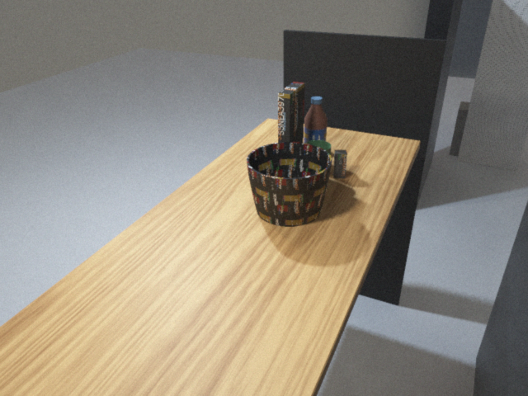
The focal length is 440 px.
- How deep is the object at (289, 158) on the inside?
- Roughly 5.1 in
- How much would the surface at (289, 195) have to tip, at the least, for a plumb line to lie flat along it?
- Roughly 7 deg
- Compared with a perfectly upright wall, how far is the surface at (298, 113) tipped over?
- Roughly 0 deg
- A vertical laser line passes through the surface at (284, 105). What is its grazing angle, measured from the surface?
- Roughly 0 deg
